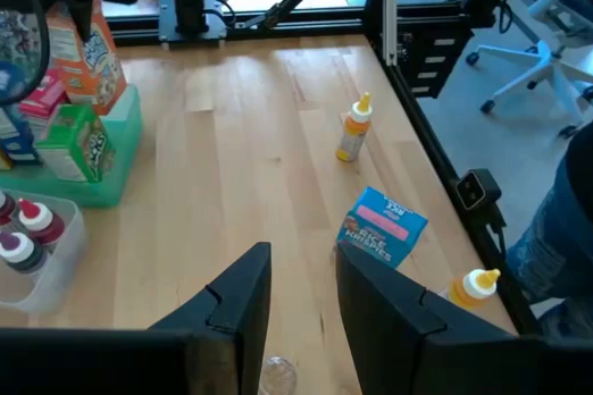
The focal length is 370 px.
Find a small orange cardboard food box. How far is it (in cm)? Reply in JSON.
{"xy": [86, 61], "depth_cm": 41.3}
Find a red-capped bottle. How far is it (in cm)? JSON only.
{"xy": [43, 224], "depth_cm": 38.6}
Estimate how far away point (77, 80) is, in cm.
42.6
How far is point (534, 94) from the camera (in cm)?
196.8
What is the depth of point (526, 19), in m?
2.273
